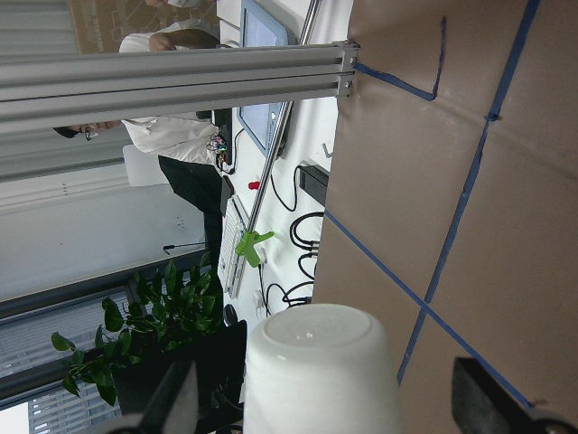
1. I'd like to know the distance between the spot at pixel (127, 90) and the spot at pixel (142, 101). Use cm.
1.7 cm
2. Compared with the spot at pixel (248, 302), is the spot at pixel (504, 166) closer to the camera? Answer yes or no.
Yes
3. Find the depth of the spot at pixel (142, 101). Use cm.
43.5 cm
